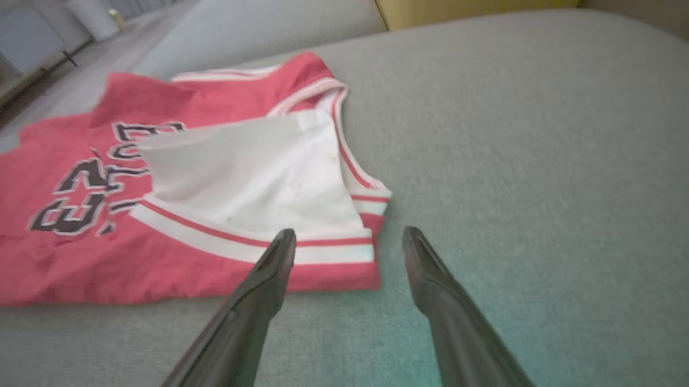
Depth reading at pixel 409,187?

16.9 centimetres.

How far off is pixel 631,296 from pixel 90,341?

29.2 centimetres.

What distance separates pixel 168,179 from the camera?

17.0 centimetres.

